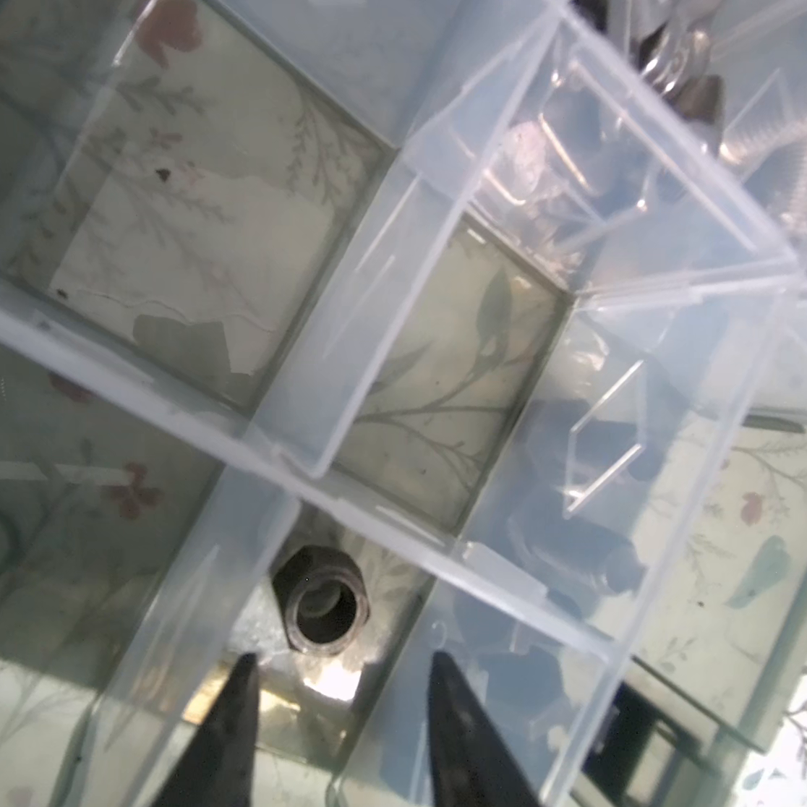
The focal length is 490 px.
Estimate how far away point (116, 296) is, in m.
0.107
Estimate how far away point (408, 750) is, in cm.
11.4
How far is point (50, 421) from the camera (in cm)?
10.6
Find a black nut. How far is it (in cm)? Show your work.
Position in the image: (319, 586)
Opposite edges: (280, 610), (364, 588)
Size in the image = sqrt((364 - 280)^2 + (610 - 588)^2) = 87 px
Physical size: about 2.0 cm
Depth = focal length * physical size / size in the image = 490 * 2.0 / 87 = 11.3 cm
